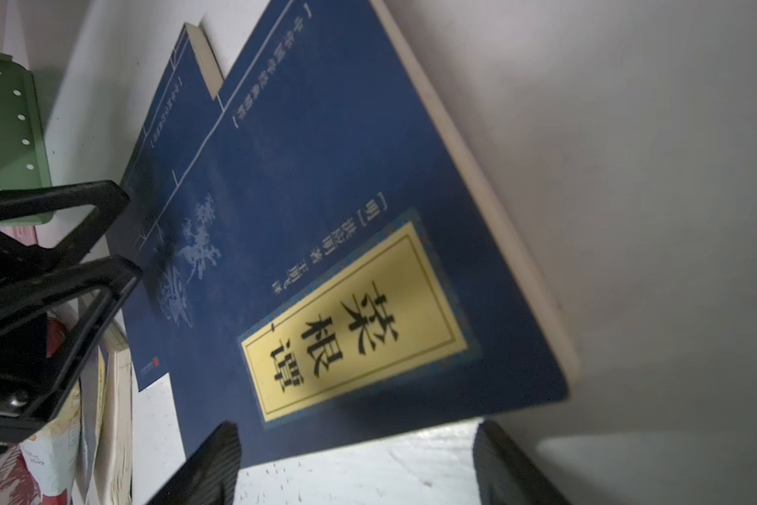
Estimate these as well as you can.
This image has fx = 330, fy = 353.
- How far are the tips of the gripper jaws from the blue book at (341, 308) (m)? Roughly is fine.
= 0.04
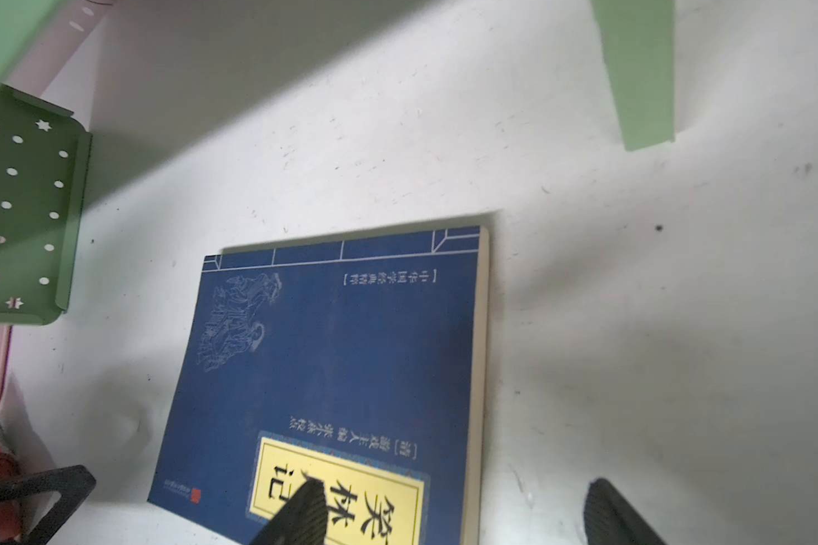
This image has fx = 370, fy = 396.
- How far are the tips of the gripper jaws from the blue book (m)? Roughly is fine.
= 0.09
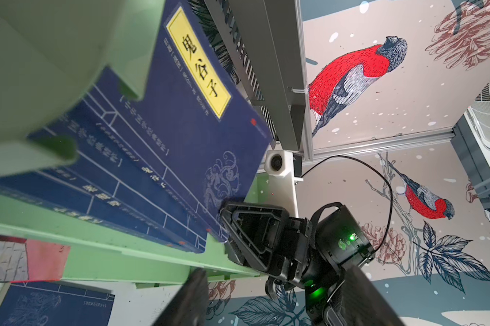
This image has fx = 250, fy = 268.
- How far are the tips of the gripper jaws from the yellow label (m)? Roughly is fine.
= 0.15
